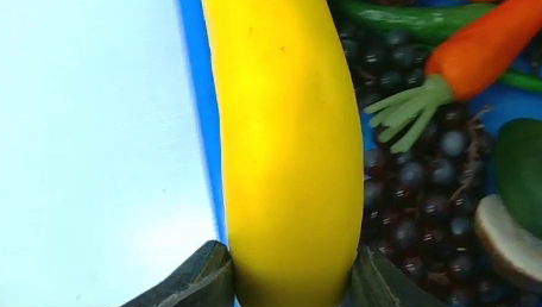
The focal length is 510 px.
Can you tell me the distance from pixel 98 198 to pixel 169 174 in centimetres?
6.7

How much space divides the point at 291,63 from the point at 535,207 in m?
0.231

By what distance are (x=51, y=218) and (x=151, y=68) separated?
15.6cm

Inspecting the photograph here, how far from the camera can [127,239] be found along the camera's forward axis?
0.431 m

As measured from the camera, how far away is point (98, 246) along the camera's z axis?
0.437 m

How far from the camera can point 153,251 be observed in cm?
42.4

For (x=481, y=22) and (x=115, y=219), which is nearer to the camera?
(x=481, y=22)

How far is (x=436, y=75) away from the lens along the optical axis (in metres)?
0.328

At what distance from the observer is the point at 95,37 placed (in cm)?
47.1

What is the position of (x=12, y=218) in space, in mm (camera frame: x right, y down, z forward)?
(-227, 58, 461)

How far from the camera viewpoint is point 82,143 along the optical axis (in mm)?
456

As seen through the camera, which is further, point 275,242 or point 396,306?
point 275,242

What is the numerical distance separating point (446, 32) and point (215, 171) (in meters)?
0.196

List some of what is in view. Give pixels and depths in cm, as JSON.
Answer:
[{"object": "carrot", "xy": [495, 33], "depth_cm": 32.2}, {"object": "yellow banana", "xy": [288, 118], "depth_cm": 12.2}]

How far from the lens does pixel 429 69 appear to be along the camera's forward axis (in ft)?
1.099

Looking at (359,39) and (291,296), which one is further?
(359,39)

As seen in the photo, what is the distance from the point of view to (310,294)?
0.126 meters

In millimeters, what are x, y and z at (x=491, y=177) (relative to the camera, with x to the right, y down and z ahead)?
(149, 16, 338)
